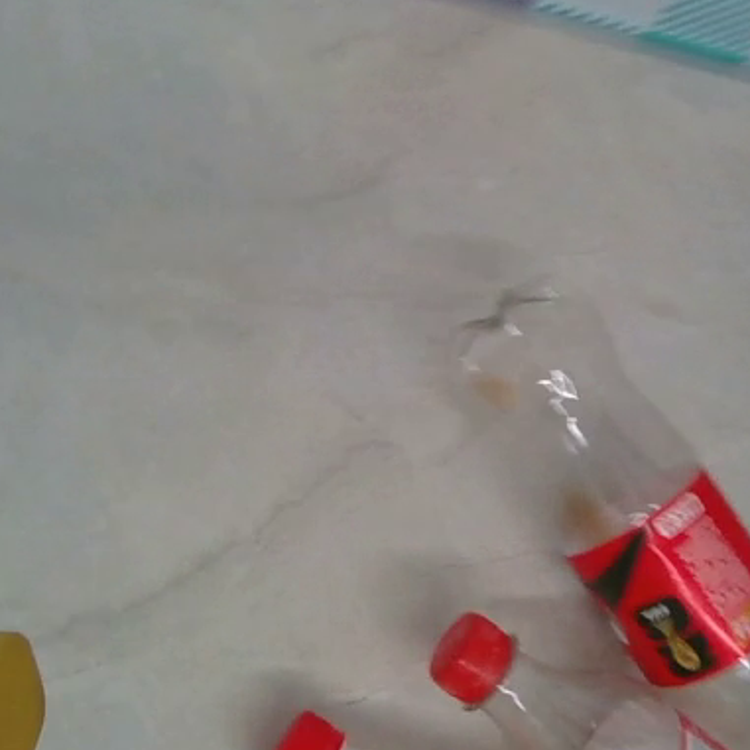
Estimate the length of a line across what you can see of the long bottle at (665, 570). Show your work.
Real size ≈ 6.3 cm
Opposite edges: (608, 611), (739, 520)
Apparent size = √((739 - 608)² + (611 - 520)²) = 160 px
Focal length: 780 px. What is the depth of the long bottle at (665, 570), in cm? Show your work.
Distance from the camera = focal length · real size / apparent size = 780 · 6.3 / 160 = 30.7 cm
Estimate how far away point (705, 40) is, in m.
0.532
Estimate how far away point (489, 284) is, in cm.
38.6
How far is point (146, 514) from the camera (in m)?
0.291
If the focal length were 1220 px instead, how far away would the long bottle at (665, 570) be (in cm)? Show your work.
Distance from the camera = focal length · real size / apparent size = 1220 · 6.3 / 160 = 48.0 cm
